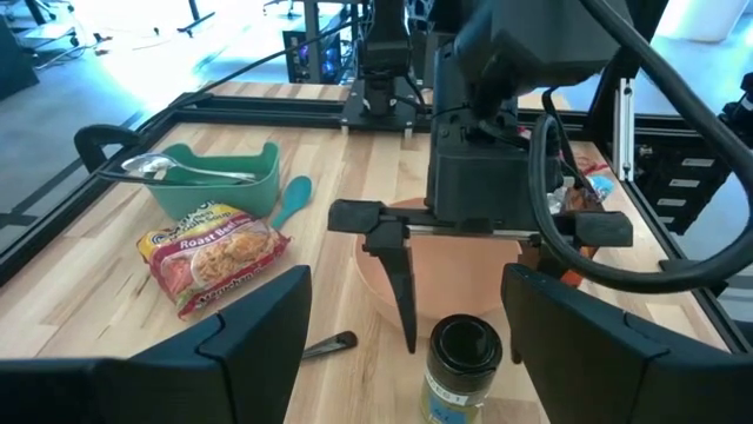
If a depth cutoff kept only the closer of the black lid and the red ramen packet @ column 205, row 254, would the black lid be kept?
(A) no
(B) yes
B
Tapping the red ramen packet @ column 205, row 254 on its right side as the camera sees it: will that move the red ramen packet @ column 205, row 254 away from the black lid?
(A) yes
(B) no
A
If the photo were cut along a vertical line running between the red ramen packet @ column 205, row 254 and the black lid, which piece would hold the black lid, the right or left one?
(A) left
(B) right
B
The teal container @ column 250, row 196 would fall on which page of a book spread, left or right, if the image is printed as-is?
(A) right
(B) left
B
